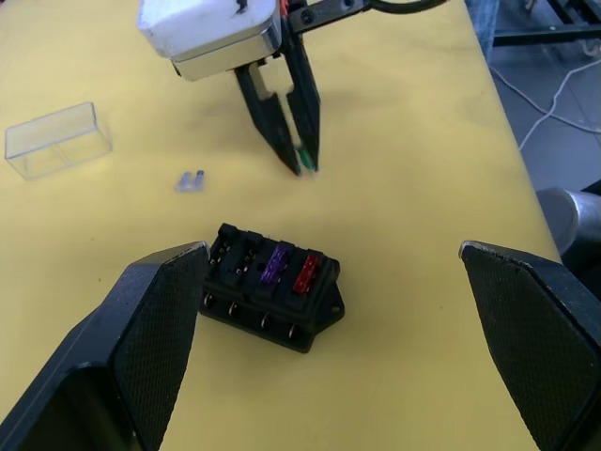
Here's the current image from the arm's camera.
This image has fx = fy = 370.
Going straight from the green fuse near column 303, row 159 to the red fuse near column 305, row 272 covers 3.7 inches.
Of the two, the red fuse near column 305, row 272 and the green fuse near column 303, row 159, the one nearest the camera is the red fuse.
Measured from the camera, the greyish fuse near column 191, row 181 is 10.1 inches away.
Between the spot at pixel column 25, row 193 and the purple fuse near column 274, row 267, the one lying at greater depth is the spot at pixel column 25, row 193.
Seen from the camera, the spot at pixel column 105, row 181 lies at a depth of 10.6 inches.
